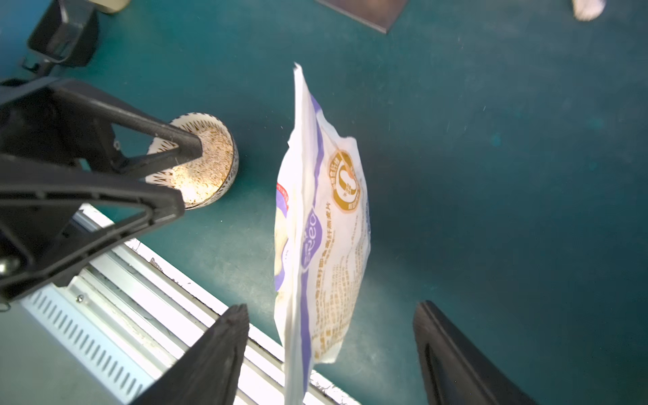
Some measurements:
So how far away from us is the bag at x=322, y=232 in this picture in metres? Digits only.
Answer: 0.124
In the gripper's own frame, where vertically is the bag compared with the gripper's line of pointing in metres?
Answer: up: 0.015
